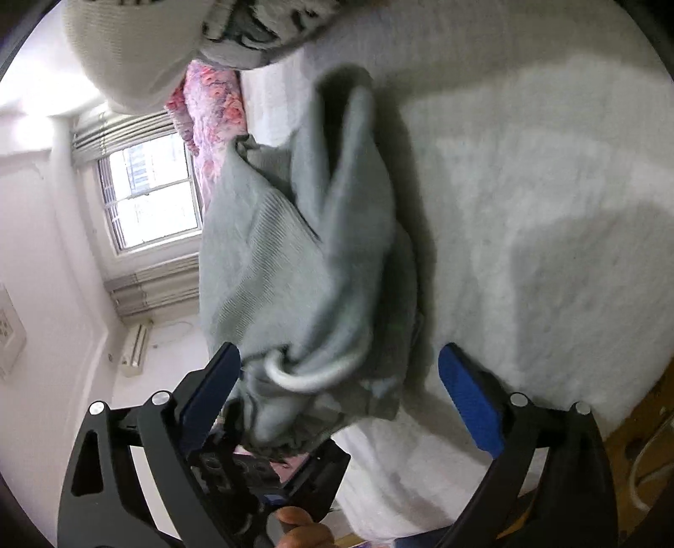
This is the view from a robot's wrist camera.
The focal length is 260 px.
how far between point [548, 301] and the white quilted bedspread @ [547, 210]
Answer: around 27 mm
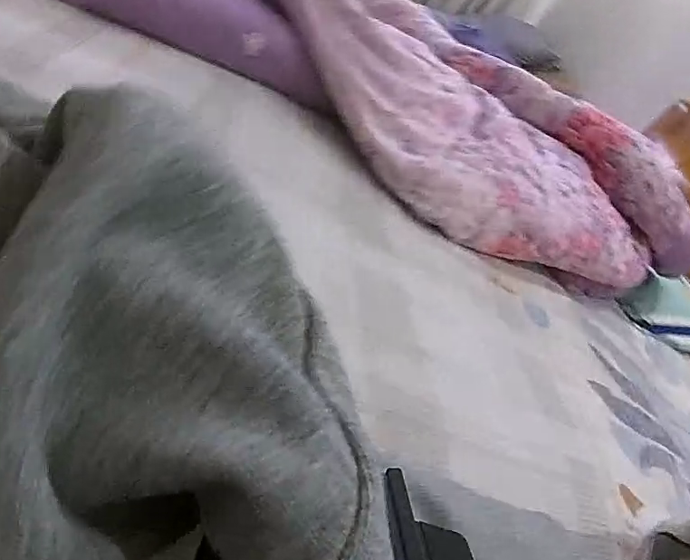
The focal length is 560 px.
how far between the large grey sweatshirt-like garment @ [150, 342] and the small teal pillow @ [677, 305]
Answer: around 1281 mm
